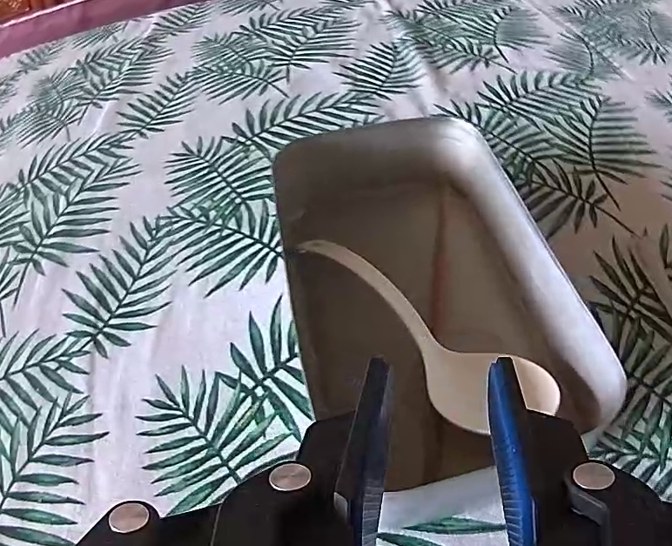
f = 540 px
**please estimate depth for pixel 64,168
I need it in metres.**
About 0.410 metres.

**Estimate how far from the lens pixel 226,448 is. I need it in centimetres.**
The depth is 24.5 centimetres.

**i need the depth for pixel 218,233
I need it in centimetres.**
Its depth is about 33.9 centimetres.

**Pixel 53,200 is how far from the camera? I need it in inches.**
Around 15.0 inches.

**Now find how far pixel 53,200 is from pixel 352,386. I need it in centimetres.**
I get 28.4 centimetres.

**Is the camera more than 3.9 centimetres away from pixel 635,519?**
yes

